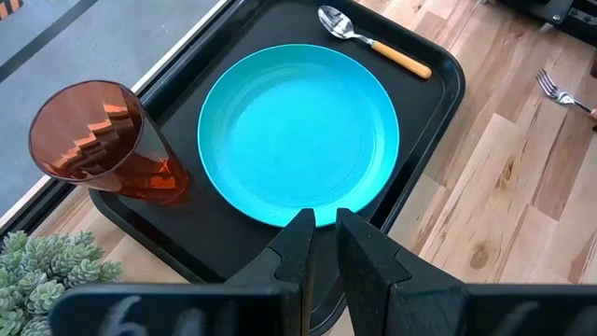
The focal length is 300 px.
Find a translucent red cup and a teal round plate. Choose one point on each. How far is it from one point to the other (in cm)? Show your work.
Translucent red cup: pixel (100, 148), depth ≈ 29.4 cm
Teal round plate: pixel (299, 134), depth ≈ 41.1 cm
Offset in the image plane ≈ 19.8 cm
Depth offset = 41.1 - 29.4 = 11.7 cm
Total distance = √(offset in the image plane² + depth offset²) = √(19.8² + 11.7²) = 23.0 cm
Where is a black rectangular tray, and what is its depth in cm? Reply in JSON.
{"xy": [198, 233], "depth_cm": 36.7}
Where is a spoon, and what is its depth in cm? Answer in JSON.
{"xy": [337, 22], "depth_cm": 46.0}
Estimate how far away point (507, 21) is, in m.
0.497
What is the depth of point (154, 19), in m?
1.570
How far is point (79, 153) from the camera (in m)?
0.273
